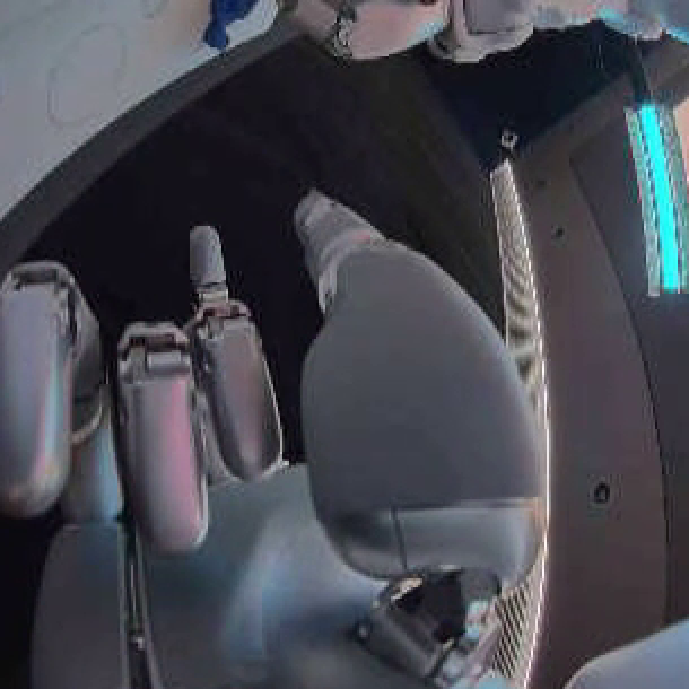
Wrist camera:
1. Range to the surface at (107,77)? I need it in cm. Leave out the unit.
12.4
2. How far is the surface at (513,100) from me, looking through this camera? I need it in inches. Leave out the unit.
82.1
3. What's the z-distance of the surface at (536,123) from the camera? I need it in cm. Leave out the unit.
215.6
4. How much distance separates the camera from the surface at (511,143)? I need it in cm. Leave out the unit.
224.8
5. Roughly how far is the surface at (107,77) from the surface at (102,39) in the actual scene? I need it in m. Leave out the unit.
0.030
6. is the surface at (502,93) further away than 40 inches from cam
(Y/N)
Y
